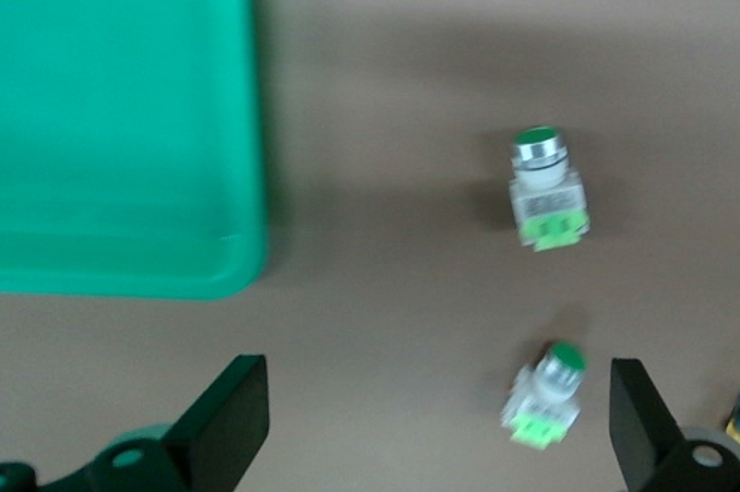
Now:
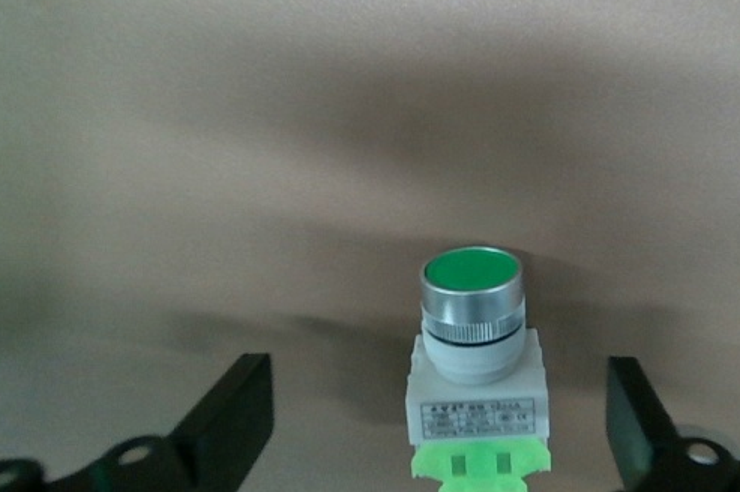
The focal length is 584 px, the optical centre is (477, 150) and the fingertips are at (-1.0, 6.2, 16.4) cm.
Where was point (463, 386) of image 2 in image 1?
[540, 190]
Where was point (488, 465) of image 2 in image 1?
[558, 227]
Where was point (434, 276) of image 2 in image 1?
[519, 141]
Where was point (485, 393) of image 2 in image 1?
[550, 191]
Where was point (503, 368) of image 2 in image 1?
[557, 178]
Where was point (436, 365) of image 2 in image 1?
[525, 182]
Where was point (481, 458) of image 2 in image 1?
[554, 224]
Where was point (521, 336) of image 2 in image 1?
[564, 163]
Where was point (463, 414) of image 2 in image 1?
[542, 202]
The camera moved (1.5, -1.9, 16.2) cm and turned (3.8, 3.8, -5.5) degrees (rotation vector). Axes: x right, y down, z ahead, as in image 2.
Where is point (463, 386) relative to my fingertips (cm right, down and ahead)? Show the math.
Match in image 1: (540, 190)
Lens distortion: small
Without the rotation = (540, 190) rotated by (-3.8, -3.8, 5.5) degrees = (495, 233)
Parallax in y = 233 - 386 = -153 px
Pixels from centre = 233 - 150 = 83 px
Depth = (focal length × move down - pixels from centre × move ahead) / parallax = (584 × (-1.9) - 83 × 16.2) / (-153) = (-1109.6 - 1344.6) / (-153) = -2454.2 / (-153) = 16.0 cm
Right of the camera = (x - centre x) × depth / focal length = (463 - 477) × 16.0 / 584 = -0.4 cm
Down from the camera = (y - centre y) × depth / focal length = (386 - 150) × 16.0 / 584 = 6.5 cm
From the fingertips = (right, down, depth) - fingertips = (-0.4, 6.5, 16.0) - (-1.0, 6.2, 16.4) = (0.6, 0.3, -0.4) cm
Would closing now pinch that exact spot? yes
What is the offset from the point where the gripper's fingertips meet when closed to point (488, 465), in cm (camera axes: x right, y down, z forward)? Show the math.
Match in image 1: (558, 227)
Lens distortion: small
Without the rotation = (558, 227) rotated by (-3.8, -3.8, 5.5) degrees = (510, 272)
Parallax in y = 272 - 465 = -193 px
Pixels from centre = 272 - 150 = 122 px
Depth = (focal length × move down - pixels from centre × move ahead) / parallax = (584 × (-1.9) - 122 × 16.2) / (-193) = (-1109.6 - 1976.4) / (-193) = -3086 / (-193) = 16.0 cm
Right of the camera = (x - centre x) × depth / focal length = (488 - 477) × 16.0 / 584 = 0.3 cm
Down from the camera = (y - centre y) × depth / focal length = (465 - 150) × 16.0 / 584 = 8.6 cm
From the fingertips = (right, down, depth) - fingertips = (0.3, 8.6, 16.0) - (-1.0, 6.2, 16.4) = (1.3, 2.4, -0.4) cm
Would closing now pinch that exact spot? no
